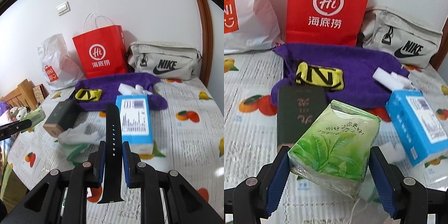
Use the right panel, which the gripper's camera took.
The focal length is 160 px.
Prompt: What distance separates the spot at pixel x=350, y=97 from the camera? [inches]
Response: 13 in

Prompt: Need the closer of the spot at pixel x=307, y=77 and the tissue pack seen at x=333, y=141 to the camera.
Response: the tissue pack seen at x=333, y=141

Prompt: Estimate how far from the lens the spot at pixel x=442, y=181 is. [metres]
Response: 0.27 m

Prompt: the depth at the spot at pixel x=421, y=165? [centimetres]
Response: 29 cm

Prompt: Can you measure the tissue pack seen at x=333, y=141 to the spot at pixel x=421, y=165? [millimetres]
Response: 259 mm

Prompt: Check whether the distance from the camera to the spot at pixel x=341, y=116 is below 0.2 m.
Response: yes

